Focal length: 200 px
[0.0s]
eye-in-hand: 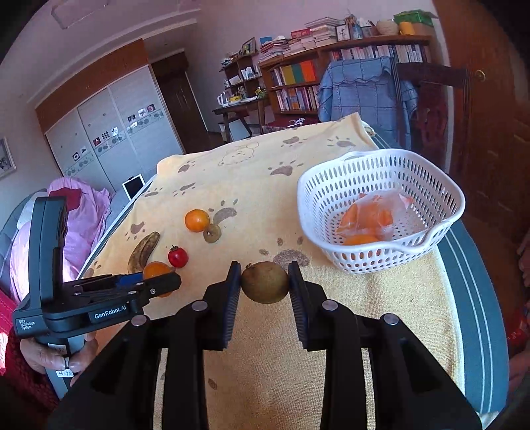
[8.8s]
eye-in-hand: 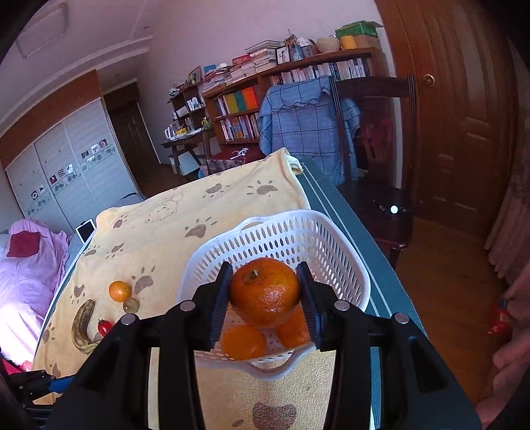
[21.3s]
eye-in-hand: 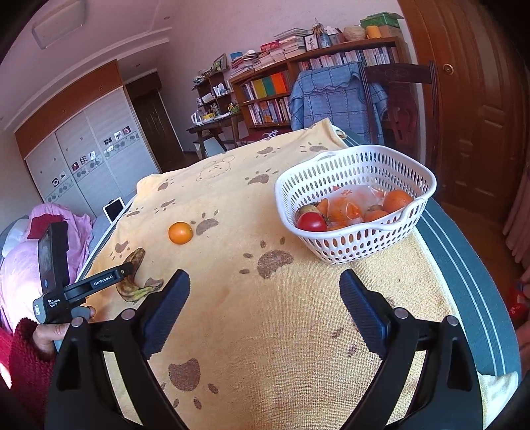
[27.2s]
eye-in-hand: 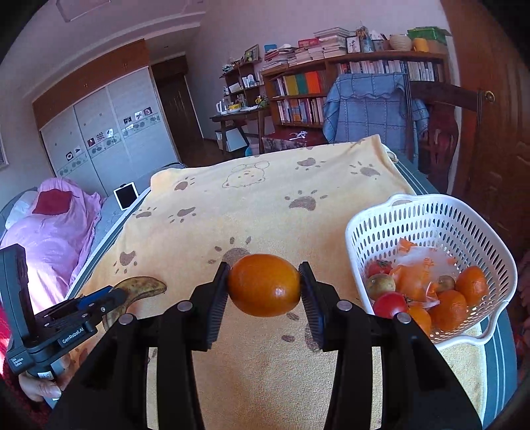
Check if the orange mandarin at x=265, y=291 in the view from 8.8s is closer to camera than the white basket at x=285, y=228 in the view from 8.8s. Yes.
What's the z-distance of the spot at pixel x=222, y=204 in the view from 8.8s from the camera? Approx. 426 mm.
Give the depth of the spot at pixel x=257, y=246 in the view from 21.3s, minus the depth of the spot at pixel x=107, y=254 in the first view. -81 mm.
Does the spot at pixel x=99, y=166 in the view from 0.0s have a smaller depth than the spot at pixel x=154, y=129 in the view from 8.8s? Yes.
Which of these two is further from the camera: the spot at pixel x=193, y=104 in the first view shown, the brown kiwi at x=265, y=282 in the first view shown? The spot at pixel x=193, y=104 in the first view shown.
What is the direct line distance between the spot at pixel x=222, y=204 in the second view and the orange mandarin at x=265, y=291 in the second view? Approx. 349 mm.
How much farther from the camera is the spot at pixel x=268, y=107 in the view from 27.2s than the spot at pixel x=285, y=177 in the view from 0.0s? 1459 mm.
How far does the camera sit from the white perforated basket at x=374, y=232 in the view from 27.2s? Approx. 207 mm.
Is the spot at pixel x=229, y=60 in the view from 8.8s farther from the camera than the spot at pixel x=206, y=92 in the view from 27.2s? No.
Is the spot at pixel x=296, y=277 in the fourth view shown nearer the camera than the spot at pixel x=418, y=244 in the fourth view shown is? Yes.
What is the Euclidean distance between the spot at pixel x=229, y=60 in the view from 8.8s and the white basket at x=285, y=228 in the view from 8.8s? Approx. 1987 mm.
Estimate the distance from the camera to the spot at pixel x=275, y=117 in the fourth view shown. Approx. 1860 mm.
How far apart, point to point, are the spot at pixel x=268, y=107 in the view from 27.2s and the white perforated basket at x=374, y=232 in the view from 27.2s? Approx. 1974 mm.
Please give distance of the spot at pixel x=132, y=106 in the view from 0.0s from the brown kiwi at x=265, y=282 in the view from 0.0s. Approx. 3902 mm.
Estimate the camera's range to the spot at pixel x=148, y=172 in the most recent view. Approx. 3164 mm.
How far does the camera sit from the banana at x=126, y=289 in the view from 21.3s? Approx. 245 mm.
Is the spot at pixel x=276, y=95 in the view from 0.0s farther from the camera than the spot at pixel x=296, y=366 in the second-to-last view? Yes.
